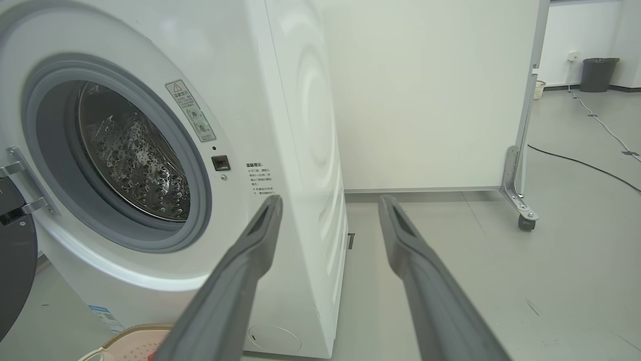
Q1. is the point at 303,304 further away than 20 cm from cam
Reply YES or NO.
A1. YES

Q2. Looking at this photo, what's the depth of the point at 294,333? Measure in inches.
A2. 18.8 in

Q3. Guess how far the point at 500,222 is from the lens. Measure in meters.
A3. 0.819 m

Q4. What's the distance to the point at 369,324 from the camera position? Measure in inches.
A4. 23.2 in

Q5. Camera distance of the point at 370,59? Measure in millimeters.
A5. 766 mm

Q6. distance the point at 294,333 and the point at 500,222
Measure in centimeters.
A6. 77.1 cm

